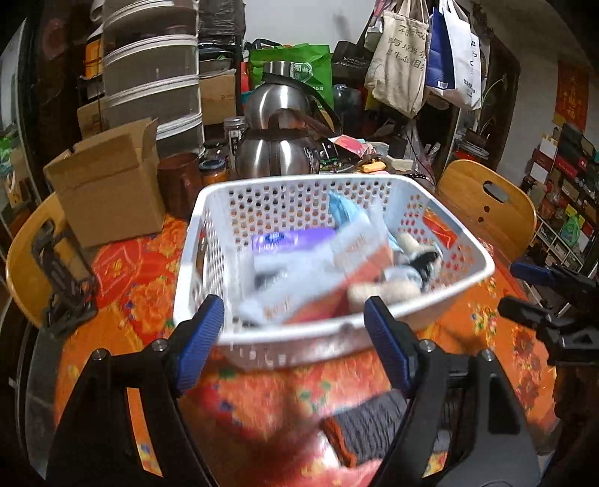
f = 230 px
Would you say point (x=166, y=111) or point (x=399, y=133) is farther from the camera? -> Point (x=399, y=133) is farther.
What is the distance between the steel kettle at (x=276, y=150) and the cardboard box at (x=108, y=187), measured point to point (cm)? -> I'd say 30.0cm.
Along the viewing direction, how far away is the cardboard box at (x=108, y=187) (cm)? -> Its depth is about 28.9cm.
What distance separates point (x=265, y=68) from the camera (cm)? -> 31.8cm, roughly.
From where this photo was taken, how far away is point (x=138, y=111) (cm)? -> I'd estimate 33.6cm.
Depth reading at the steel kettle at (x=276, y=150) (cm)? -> Around 36.9cm.
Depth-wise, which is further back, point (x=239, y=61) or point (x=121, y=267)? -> Point (x=239, y=61) is further.
